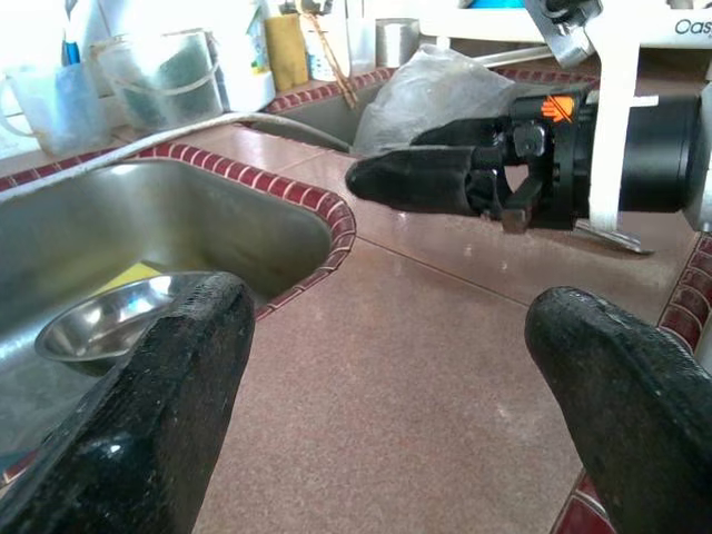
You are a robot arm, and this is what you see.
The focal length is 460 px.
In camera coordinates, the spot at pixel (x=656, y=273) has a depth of 0.224 m.
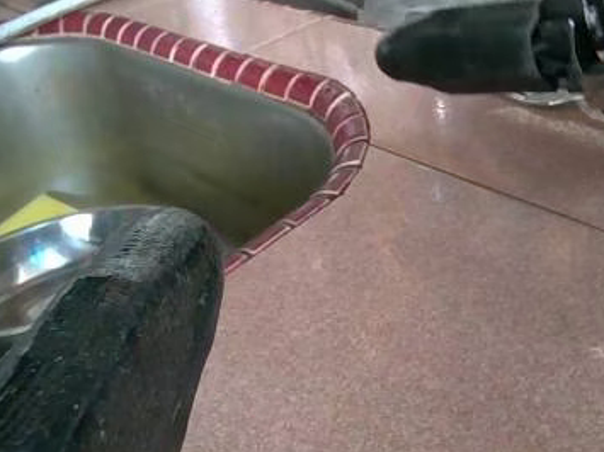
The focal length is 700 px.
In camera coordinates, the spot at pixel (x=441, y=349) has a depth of 0.183 m.
